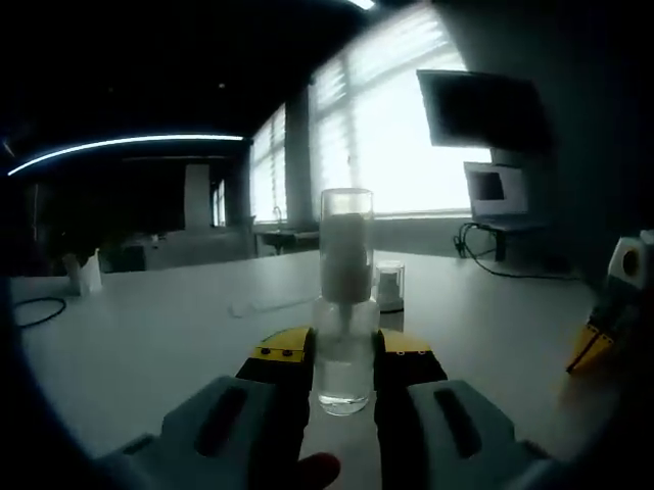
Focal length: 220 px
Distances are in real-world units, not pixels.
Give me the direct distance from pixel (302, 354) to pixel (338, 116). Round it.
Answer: The distance is about 225 centimetres.
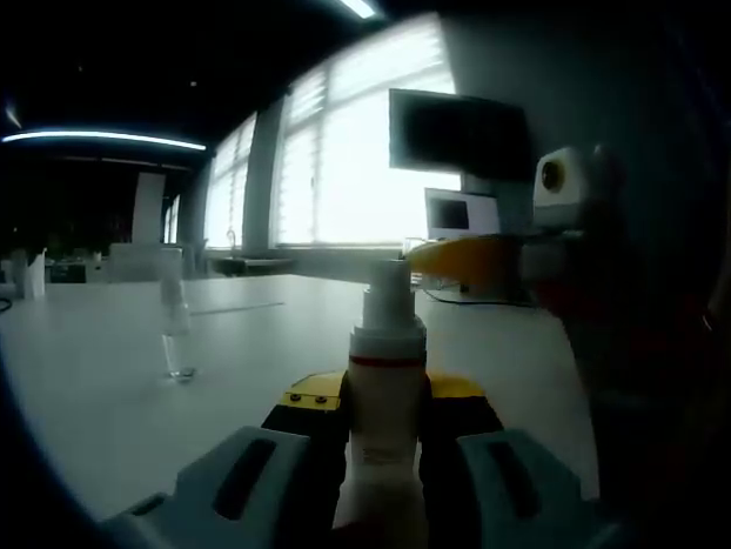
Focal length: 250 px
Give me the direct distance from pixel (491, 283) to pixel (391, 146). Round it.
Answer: The distance is about 85 centimetres.
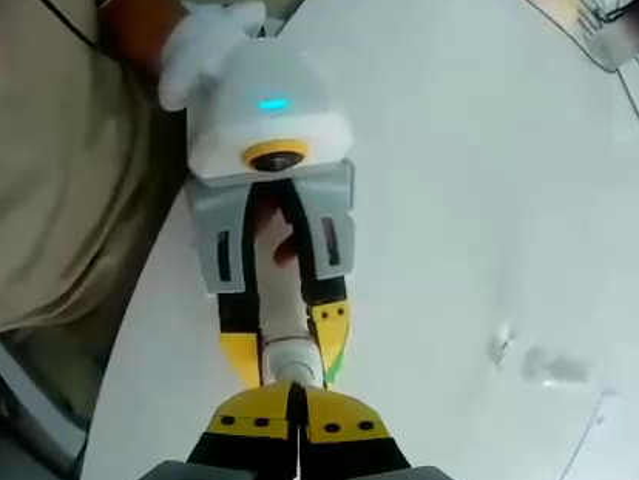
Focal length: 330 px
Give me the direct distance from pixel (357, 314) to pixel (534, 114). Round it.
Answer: The distance is about 31 centimetres.
